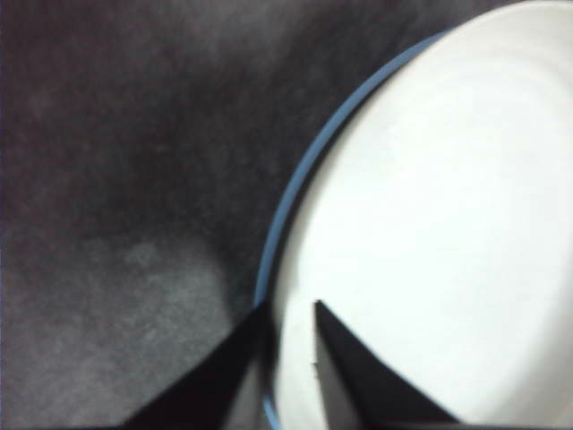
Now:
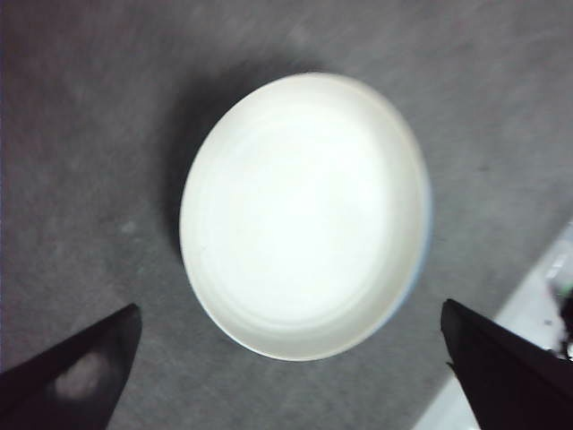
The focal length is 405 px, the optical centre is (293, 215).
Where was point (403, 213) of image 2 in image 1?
out of view
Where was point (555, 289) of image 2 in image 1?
out of view
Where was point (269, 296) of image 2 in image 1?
hidden
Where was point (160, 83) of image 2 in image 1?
out of view
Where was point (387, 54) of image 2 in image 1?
out of view
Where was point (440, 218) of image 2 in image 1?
out of view
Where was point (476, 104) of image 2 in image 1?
out of view
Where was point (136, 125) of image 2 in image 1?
[185, 46]
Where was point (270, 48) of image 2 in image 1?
out of view
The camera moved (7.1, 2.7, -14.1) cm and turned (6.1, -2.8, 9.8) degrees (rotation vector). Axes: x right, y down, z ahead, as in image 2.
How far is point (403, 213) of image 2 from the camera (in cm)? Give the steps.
In image 1: out of view, so can't triangulate
Depth by eye ≈ 34.3 cm
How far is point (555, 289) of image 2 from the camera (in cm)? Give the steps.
In image 1: out of view, so can't triangulate
Depth by eye ≈ 43.7 cm
